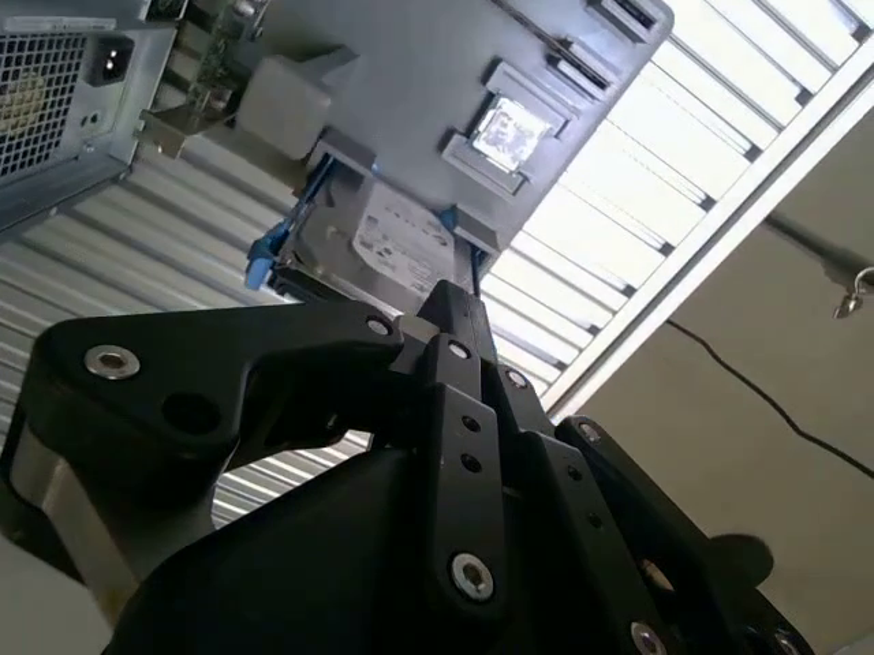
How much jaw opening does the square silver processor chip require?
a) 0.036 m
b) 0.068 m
a)
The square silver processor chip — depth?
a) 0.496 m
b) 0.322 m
b)
